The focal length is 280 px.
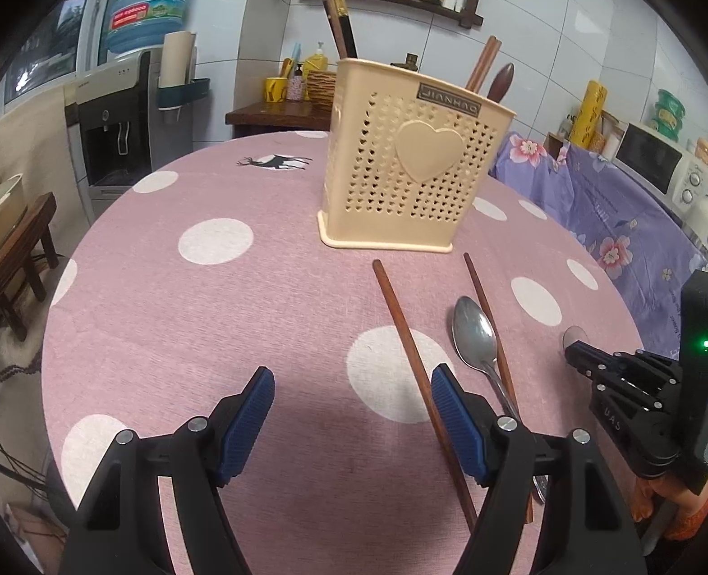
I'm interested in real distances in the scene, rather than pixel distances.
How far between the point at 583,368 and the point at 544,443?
0.155 metres

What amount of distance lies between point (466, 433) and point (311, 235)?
0.213 metres

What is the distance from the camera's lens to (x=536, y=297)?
251 mm

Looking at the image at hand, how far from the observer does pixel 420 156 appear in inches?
7.44

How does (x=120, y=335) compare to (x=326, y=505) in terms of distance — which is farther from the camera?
(x=120, y=335)

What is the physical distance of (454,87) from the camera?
147 mm

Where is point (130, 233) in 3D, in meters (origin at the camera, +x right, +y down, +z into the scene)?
(-0.228, -0.058, 0.210)

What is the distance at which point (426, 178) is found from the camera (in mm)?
205

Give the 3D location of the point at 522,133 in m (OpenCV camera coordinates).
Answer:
(0.810, -0.754, 1.000)

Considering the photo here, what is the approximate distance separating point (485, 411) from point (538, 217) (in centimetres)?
52.6

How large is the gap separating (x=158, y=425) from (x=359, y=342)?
0.440ft

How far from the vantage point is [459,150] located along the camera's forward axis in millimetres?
189

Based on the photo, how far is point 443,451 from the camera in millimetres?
130

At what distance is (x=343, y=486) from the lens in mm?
110

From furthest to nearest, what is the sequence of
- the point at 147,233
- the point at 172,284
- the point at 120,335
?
1. the point at 147,233
2. the point at 172,284
3. the point at 120,335

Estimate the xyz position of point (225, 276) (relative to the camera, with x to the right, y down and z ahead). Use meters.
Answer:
(-0.098, -0.009, 0.195)

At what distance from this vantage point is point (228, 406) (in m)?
0.081

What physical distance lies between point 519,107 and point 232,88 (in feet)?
3.952

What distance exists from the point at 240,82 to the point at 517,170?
93.3 cm

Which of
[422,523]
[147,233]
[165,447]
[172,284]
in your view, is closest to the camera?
[165,447]

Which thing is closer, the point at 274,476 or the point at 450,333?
the point at 274,476

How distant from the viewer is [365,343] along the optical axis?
17.6cm
